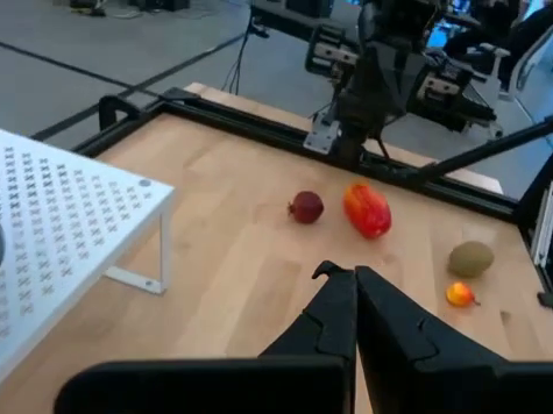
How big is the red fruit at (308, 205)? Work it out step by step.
Physical size: about 4.8 cm
Edges: (295, 219), (318, 196)
Size in pixels = sqrt((318 - 295)^2 + (219 - 196)^2) = 33 px
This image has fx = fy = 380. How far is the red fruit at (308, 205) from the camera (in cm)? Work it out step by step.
Depth = focal length * physical size / size in pixels = 380 * 4.8 / 33 = 55.3 cm
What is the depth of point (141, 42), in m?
3.383
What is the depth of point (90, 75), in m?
2.665
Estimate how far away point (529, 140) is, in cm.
63.7
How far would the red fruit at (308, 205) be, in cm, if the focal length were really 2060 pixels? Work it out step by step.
Depth = focal length * physical size / size in pixels = 2060 * 4.8 / 33 = 299.6 cm
